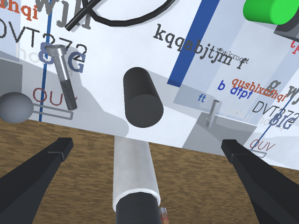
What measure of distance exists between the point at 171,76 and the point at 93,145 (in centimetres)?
115.2

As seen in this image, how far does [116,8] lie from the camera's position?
195 mm

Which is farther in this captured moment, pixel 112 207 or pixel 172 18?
pixel 112 207

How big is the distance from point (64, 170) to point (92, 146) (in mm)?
306

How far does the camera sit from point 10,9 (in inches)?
7.17

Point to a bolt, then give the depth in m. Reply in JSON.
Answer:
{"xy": [62, 73], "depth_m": 0.206}

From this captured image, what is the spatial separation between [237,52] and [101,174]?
1.408 m

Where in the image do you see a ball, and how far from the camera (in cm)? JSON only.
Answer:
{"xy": [15, 107], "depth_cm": 20.0}

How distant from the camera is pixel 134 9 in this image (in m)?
0.198

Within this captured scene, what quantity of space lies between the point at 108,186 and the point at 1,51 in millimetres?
1487

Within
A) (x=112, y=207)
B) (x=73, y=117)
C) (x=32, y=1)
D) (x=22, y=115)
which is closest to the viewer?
(x=32, y=1)

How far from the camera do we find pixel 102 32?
0.204 meters

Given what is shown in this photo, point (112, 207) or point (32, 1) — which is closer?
point (32, 1)

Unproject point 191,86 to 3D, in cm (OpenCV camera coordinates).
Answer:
(5.8, -3.5, 25.5)

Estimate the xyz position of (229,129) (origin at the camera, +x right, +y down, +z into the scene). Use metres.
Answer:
(0.133, 0.029, 0.306)

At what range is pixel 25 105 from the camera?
20.8cm

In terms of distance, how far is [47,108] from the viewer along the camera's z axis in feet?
0.789

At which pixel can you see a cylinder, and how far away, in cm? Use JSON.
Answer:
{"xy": [141, 99], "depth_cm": 16.3}

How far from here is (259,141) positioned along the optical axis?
0.332 meters

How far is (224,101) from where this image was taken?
0.275 metres
